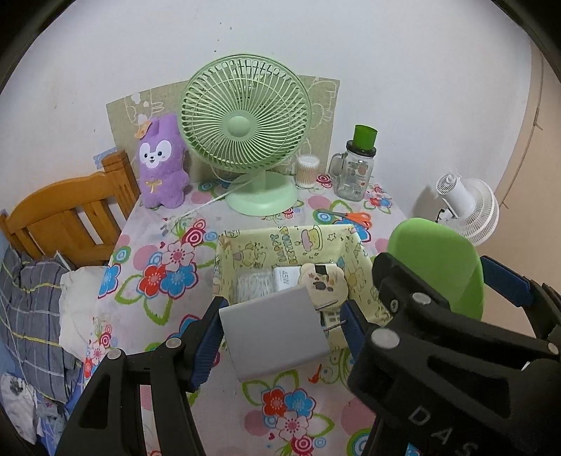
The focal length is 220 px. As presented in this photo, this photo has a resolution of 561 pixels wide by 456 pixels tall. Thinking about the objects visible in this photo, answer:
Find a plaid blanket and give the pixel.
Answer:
(28,305)

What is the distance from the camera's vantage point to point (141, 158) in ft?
1.28

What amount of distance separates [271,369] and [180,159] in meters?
0.48

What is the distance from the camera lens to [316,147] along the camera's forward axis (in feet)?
1.79

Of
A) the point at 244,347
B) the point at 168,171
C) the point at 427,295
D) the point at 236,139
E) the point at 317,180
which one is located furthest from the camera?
the point at 317,180

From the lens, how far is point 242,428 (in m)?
0.19

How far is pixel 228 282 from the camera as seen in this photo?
0.893 feet

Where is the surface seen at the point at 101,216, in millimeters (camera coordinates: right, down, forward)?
(-585, -93, 506)

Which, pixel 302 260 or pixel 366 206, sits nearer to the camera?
pixel 302 260

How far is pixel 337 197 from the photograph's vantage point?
1.708ft

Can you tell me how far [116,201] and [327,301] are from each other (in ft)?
2.02

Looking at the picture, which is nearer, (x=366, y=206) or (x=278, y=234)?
(x=278, y=234)

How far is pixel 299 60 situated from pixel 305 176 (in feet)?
0.98

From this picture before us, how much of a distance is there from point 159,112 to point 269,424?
641mm

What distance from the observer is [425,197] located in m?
0.75

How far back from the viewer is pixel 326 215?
47.3 cm

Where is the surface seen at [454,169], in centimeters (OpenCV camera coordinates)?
(72.3, -32.0, 65.1)

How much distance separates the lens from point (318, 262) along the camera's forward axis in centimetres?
34.7
